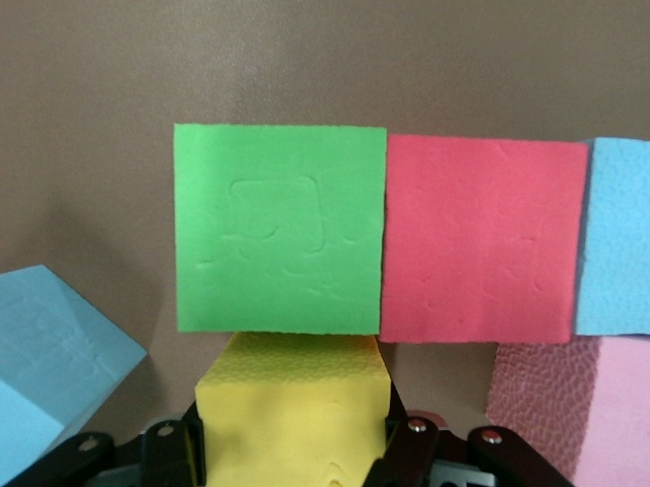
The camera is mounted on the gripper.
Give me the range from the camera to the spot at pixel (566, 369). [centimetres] 13.7 cm
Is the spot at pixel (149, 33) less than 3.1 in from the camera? no
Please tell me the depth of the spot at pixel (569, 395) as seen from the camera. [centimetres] 13.4 cm
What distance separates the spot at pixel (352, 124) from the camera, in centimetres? 17.1 cm
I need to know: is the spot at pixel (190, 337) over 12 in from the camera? no
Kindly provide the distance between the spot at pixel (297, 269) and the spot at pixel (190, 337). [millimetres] 89 mm
